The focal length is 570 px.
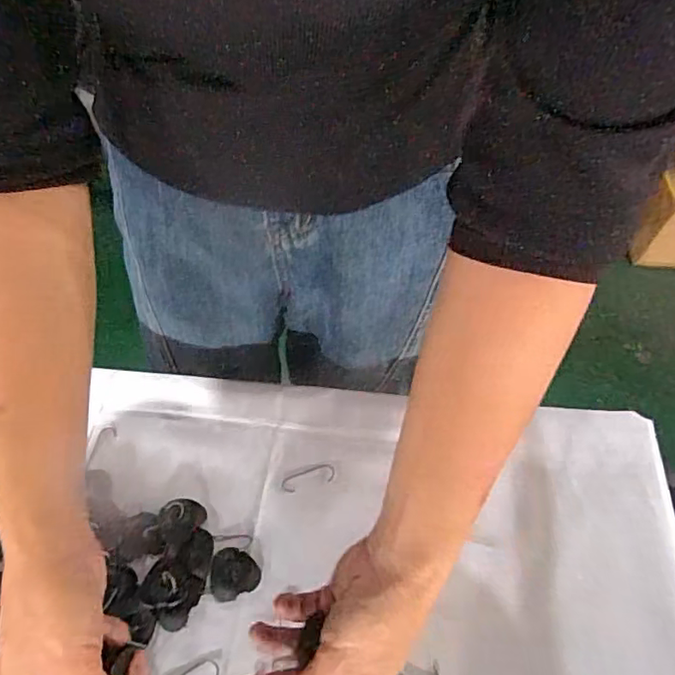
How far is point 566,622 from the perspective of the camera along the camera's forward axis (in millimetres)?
420

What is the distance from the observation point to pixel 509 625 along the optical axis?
0.419 m

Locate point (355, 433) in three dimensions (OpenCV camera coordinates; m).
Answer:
(0.012, 0.077, 0.480)

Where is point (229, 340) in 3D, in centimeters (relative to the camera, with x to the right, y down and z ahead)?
(-10.2, 0.2, 52.9)

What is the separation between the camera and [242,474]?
18.33 inches

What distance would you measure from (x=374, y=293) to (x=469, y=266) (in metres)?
0.145

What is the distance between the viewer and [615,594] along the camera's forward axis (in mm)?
433

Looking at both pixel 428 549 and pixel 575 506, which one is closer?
pixel 428 549

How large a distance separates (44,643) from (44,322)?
0.503 feet

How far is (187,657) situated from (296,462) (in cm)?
15.5

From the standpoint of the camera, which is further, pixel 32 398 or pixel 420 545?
pixel 420 545

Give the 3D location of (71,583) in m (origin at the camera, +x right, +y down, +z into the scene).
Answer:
(-0.130, 0.119, 0.275)

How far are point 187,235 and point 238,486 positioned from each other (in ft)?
0.668

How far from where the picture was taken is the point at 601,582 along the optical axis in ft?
1.434

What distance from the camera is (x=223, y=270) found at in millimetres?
442

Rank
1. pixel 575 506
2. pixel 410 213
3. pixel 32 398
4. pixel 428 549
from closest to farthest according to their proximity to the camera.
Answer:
1. pixel 32 398
2. pixel 428 549
3. pixel 410 213
4. pixel 575 506

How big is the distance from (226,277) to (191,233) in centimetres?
4.7

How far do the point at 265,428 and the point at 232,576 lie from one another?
0.379 ft

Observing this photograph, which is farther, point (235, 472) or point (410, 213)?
point (235, 472)

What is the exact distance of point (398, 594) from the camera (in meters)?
0.315

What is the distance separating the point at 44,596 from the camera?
26.3 cm

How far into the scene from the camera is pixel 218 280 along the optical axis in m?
0.453

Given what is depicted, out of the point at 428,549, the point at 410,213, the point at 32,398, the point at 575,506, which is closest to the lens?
the point at 32,398
